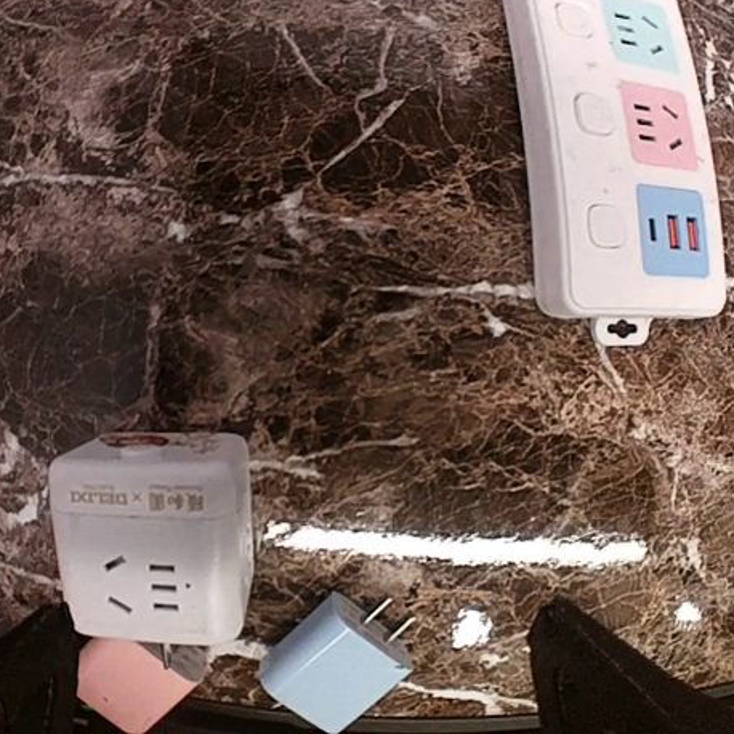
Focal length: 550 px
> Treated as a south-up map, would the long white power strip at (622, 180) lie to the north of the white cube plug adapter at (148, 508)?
no
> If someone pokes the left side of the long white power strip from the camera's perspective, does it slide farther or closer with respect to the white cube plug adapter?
farther
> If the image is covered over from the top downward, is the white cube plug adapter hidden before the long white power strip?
no
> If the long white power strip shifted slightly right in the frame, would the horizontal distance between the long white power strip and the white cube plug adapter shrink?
no
